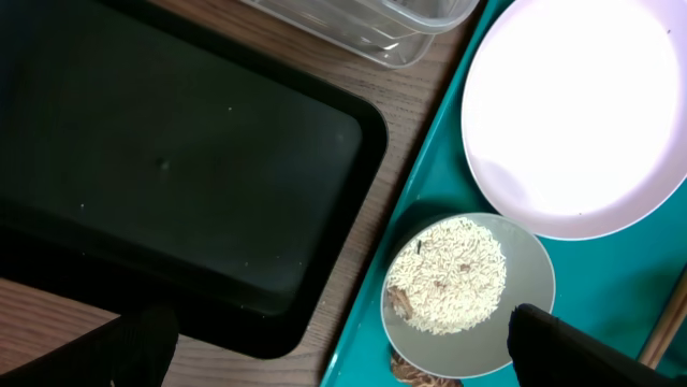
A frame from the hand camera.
[request] Vertically, in the tool's frame, how far is it from the tool tip's line to the bowl at pixel x=462, y=355?
A: up 0.147 meters
B: down 0.147 meters
[reply] B
[request] I want to know the distance between the gripper fingertips and the black tray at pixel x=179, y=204.
A: 0.453 meters
B: 0.196 meters
C: 0.298 meters
[reply] B
[request] Test item: indicate whether the bowl at pixel x=462, y=355 is located left or right of the gripper.
A: left
B: right
[reply] B
[request] how far do I still have to push forward to be even with the bowl at pixel x=462, y=355
A: 0.064 meters
B: 0.108 meters
C: 0.308 meters
D: 0.182 meters
[reply] B
